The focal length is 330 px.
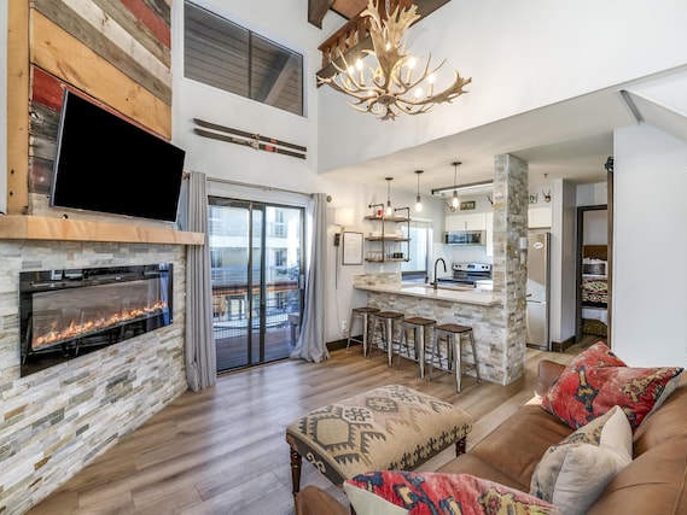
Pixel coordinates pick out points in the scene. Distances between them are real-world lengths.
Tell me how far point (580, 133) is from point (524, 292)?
1.92 metres

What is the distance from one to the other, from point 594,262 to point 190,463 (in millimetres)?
6593

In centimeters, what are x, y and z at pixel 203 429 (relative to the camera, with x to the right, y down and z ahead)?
(-119, 147, 286)

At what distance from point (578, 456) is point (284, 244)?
4.12m

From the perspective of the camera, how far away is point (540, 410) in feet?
6.74

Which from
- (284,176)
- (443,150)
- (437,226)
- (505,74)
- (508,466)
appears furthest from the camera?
(437,226)

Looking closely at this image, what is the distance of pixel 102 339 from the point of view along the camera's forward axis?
249 centimetres

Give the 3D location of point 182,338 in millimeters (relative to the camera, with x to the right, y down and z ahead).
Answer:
(-1716, 866, 3599)

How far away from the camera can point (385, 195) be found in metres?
5.69

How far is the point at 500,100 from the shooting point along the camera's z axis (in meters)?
2.68

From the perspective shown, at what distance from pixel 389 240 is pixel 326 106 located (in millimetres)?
2296

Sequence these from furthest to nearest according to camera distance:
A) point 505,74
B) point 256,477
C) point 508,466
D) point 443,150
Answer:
point 443,150 → point 505,74 → point 256,477 → point 508,466

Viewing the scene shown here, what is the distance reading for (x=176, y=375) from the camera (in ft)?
11.4

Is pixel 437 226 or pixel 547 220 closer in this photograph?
pixel 547 220

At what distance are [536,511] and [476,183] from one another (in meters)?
4.63

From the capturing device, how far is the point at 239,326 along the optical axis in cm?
434

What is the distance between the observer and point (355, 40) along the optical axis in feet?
13.3

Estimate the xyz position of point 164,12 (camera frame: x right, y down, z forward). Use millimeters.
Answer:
(-1738, -2393, 3282)

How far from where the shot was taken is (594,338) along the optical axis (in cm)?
554

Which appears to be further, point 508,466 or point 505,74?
point 505,74

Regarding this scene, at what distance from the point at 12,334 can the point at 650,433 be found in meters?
3.09

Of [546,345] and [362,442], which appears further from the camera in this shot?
[546,345]

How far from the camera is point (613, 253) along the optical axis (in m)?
2.80
